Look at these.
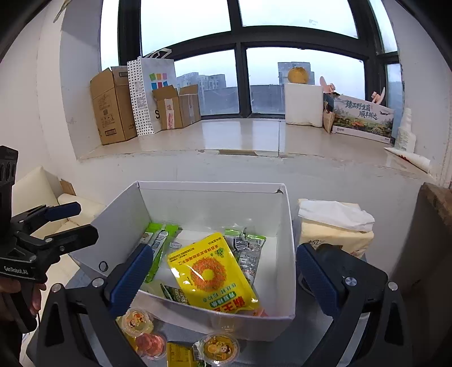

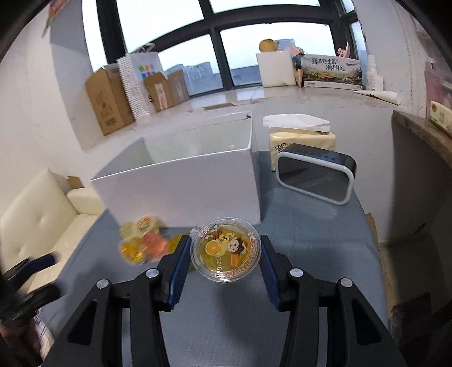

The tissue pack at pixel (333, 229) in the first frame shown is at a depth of 214 millimetres.
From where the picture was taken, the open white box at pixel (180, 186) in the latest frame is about 220 millimetres away.
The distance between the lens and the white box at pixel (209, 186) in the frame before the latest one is 292 millimetres.
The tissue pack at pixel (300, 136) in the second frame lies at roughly 282 millimetres from the camera.
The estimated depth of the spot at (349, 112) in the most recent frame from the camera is 352 millimetres.
